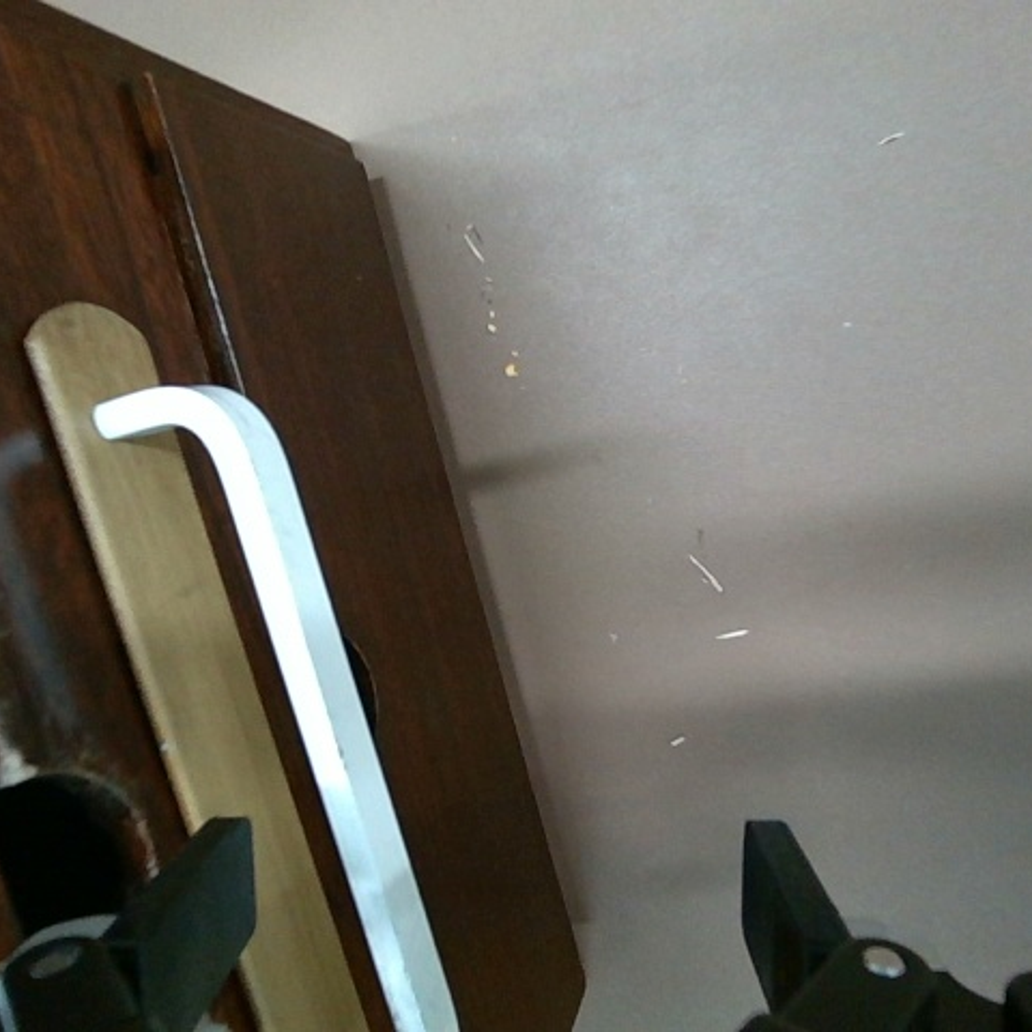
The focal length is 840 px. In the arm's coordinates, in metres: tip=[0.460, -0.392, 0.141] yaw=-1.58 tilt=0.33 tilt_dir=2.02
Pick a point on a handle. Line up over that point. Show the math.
Handle: at (297, 622)
Spot straight below the gripper: (646, 603)
Offset right in the image: about -0.038 m
Offset up in the image: about 0.044 m (as if seen from straight overhead; perspective puts the point's pixel below the landing spot)
Image right, in the arm's axes = (cos(yaw), sin(yaw)) = (cos(-1.58), sin(-1.58)) = (-0.009, -1.000)
Image up, in the arm's axes = (-sin(yaw), cos(yaw)) = (1.000, -0.009)
Move = offset right * image right + offset up * image up = -0.038 * (-0.009, -1.000) + 0.044 * (1.000, -0.009) = (0.044, 0.038) m
New position = tip + move = (0.460, -0.392) + (0.044, 0.038) = (0.504, -0.354) m
Distance to move = sqrt(0.044^2 + 0.038^2) = 0.058 m
Lined up before moving (within 0.02 m)? 0.058 >= 0.02, so no
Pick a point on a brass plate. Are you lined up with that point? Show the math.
Brass plate: at (136, 646)
Spot straight below the gripper: (646, 603)
Offset right in the image: about -0.066 m
Offset up in the image: about 0.040 m (as if seen from straight overhead; perspective puts the point's pixel below the landing spot)
Image right, in the arm's axes = (cos(yaw), sin(yaw)) = (cos(-1.58), sin(-1.58)) = (-0.009, -1.000)
Image up, in the arm's axes = (-sin(yaw), cos(yaw)) = (1.000, -0.009)
Move = offset right * image right + offset up * image up = -0.066 * (-0.009, -1.000) + 0.040 * (1.000, -0.009) = (0.041, 0.066) m
New position = tip + move = (0.460, -0.392) + (0.041, 0.066) = (0.501, -0.326) m
Distance to move = sqrt(0.041^2 + 0.066^2) = 0.078 m
Lined up (within 0.02 m)? 0.078 >= 0.02, so no
